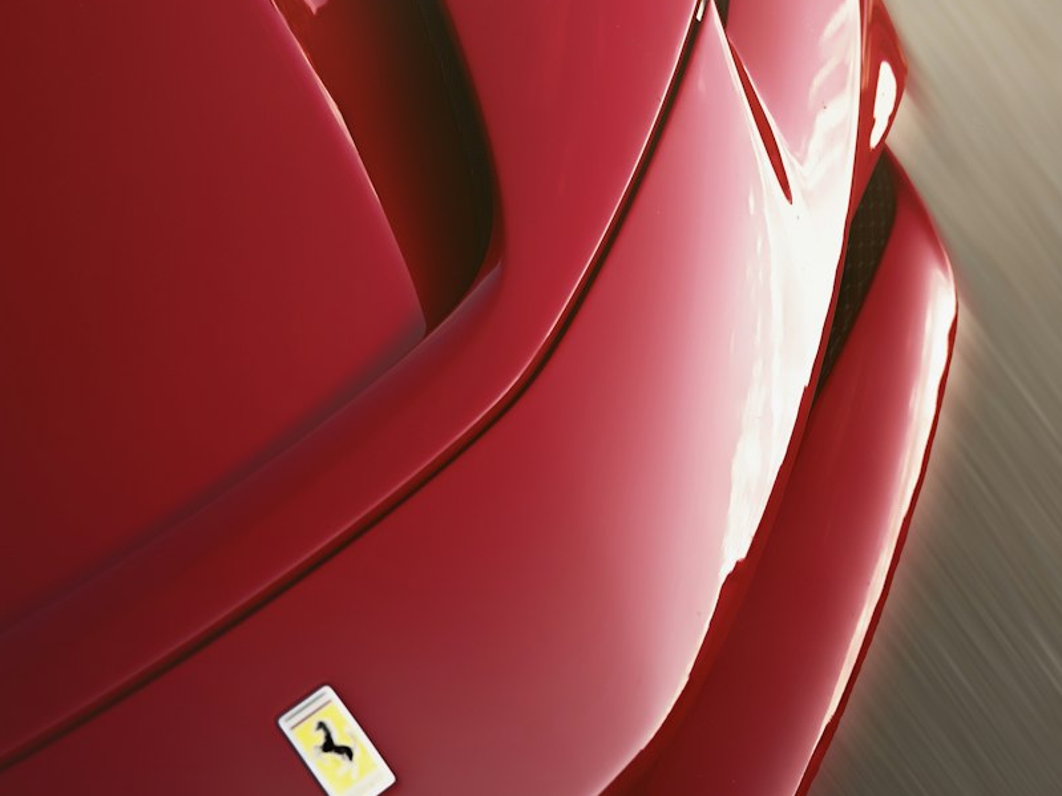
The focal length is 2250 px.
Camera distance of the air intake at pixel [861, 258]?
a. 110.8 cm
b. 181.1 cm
b

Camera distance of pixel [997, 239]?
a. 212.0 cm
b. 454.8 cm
a

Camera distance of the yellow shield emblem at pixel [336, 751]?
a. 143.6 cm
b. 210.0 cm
a

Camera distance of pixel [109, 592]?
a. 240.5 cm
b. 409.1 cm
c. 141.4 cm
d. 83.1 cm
c

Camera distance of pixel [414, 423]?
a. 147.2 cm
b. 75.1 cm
a

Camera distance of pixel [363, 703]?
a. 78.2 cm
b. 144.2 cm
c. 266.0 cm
b

